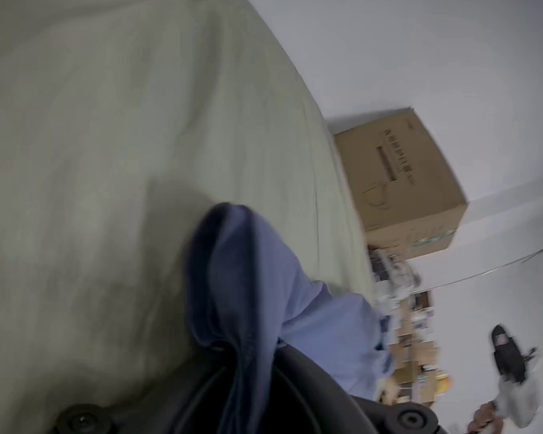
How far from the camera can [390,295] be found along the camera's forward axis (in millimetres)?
881

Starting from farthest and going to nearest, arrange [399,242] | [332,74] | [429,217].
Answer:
1. [399,242]
2. [332,74]
3. [429,217]

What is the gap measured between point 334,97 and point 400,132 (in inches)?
14.64

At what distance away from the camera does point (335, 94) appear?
3.214 ft

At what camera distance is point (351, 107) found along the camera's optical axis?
3.432 ft

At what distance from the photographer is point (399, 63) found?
79.7cm

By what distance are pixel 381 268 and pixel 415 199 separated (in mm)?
331

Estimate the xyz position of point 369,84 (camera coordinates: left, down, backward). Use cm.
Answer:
(-48.2, -63.3, -92.0)

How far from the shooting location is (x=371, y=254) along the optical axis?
990 millimetres

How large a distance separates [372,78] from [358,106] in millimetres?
178

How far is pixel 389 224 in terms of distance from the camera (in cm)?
85.9

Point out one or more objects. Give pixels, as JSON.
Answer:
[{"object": "shirt", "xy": [254, 260]}]

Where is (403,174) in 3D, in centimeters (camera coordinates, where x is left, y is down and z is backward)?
(-59.4, -19.7, -91.1)

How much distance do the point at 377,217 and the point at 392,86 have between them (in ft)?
2.176

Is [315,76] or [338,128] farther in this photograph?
[338,128]

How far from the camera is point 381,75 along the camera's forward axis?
0.870 m

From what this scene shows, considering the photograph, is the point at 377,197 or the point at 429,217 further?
the point at 377,197

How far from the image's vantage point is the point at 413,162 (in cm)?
90.8
